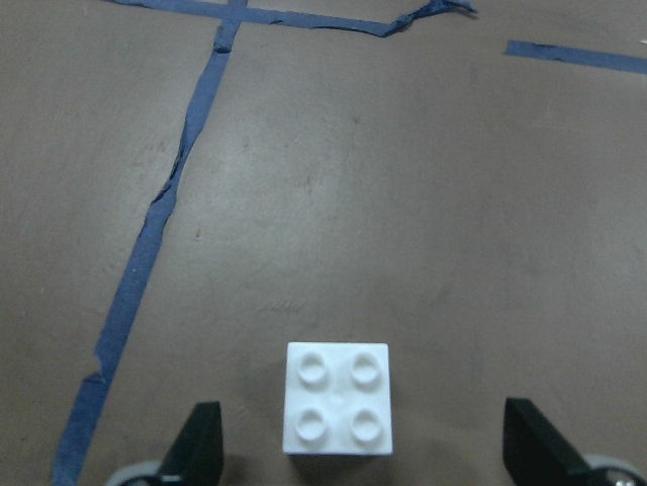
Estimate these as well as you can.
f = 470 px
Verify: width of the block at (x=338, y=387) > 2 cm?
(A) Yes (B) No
A
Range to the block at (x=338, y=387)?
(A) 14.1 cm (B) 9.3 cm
A
